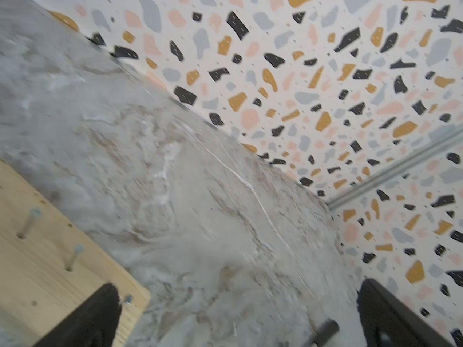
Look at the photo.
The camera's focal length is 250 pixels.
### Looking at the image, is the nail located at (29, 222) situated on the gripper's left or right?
left

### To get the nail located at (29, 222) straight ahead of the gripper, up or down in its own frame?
down

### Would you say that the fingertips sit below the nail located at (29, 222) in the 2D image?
yes

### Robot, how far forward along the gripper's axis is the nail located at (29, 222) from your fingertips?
11.4 centimetres

